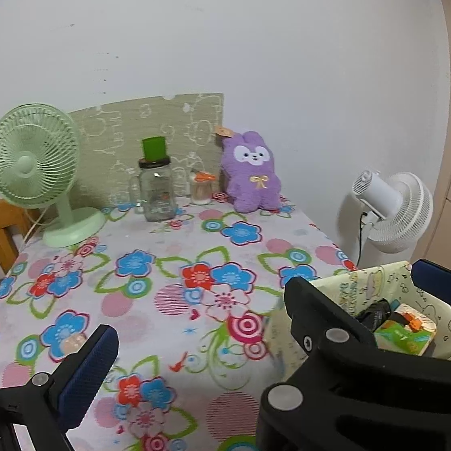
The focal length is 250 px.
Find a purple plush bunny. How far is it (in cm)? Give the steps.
Pixel: (251, 176)
Edges: (227, 176), (274, 167)
Size in the image = √((274 − 227)² + (176 − 167)²) = 48 px
True size ≈ 11.7 cm
Distance from the camera = focal length × true size / size in the image = 250 × 11.7 / 48 = 60.9 cm
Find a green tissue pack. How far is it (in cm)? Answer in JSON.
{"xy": [404, 333], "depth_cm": 18.5}
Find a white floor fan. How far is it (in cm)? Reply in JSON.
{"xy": [394, 213], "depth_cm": 62.9}
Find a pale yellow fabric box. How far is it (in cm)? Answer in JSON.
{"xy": [378, 271], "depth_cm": 24.6}
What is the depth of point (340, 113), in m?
0.62
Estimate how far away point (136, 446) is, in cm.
18.3
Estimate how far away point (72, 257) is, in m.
0.44
